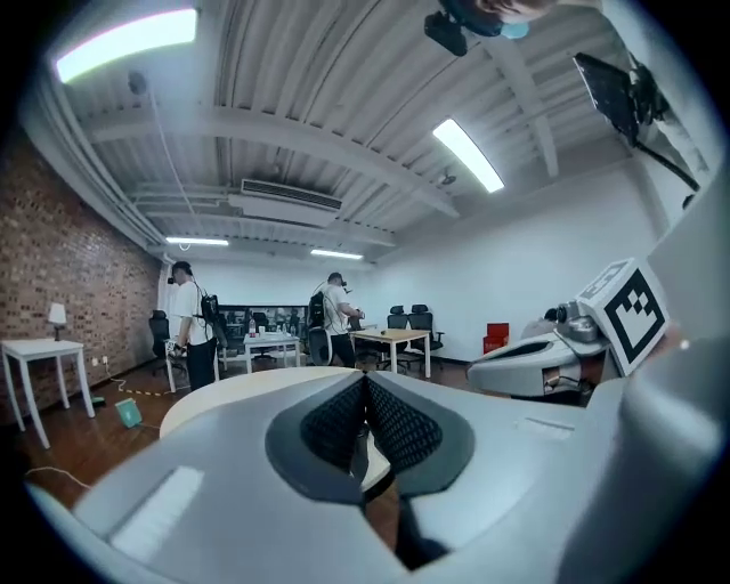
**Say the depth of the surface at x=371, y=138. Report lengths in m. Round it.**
Approx. 1.6 m

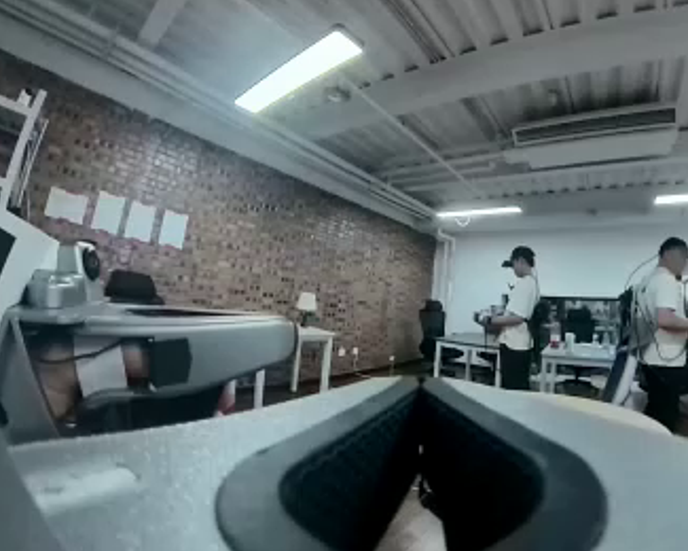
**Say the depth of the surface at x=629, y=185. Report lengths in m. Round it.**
Approx. 3.2 m

